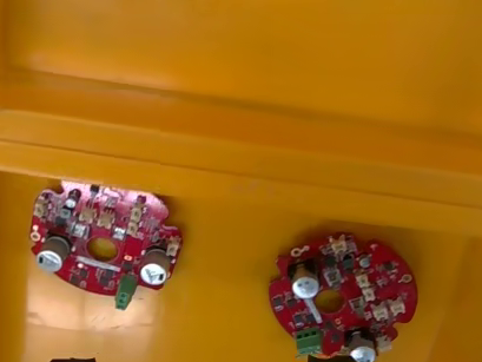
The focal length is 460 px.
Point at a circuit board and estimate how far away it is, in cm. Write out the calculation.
Position in the image: (351, 287)
Edges: (270, 301), (415, 287)
Size in the image = √((415 − 270)² + (301 − 287)²) = 146 px
Physical size ≈ 9.1 cm
Depth = focal length × physical size ÷ size in the image = 460 × 9.1 ÷ 146 = 28.7 cm
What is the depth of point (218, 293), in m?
0.305
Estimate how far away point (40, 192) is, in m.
0.285
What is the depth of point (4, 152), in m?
0.208
